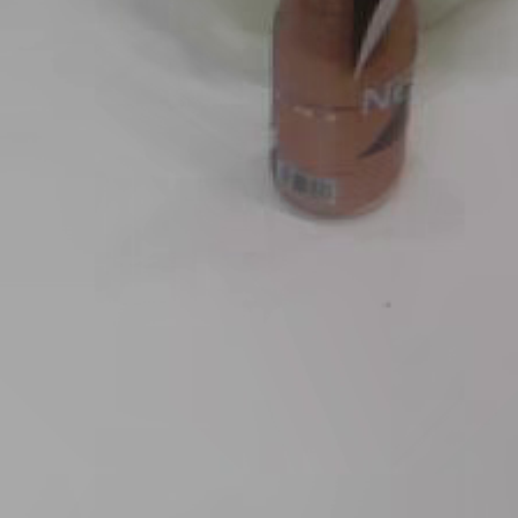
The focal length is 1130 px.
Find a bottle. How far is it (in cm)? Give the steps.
Location: (348, 19)
Opposite edges: (273, 47), (414, 50)
Apparent size = √((414 − 273)² + (50 − 47)²) = 141 px
Actual size ≈ 5.4 cm
Distance = focal length × actual size / apparent size = 1130 × 5.4 / 141 = 43.3 cm
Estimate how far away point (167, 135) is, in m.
0.53
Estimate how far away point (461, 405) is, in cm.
43.5
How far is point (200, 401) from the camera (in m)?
0.44
